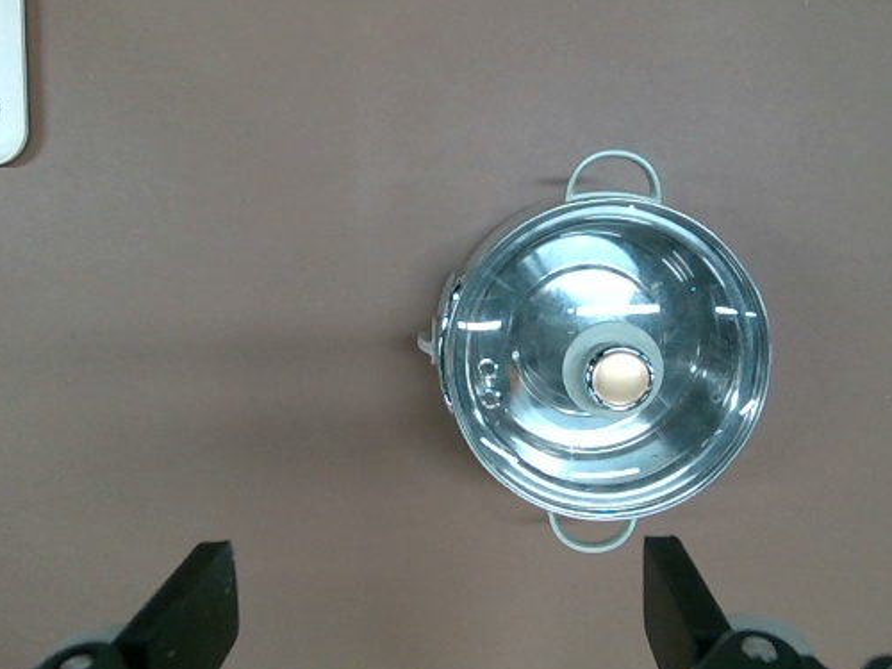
Operator: How wide does the steel pot measure? In cm, please. Just the number.
Robot: 24.0
Operator: camera to the steel pot distance pls
In cm, please. Just the number.
Robot: 47.0
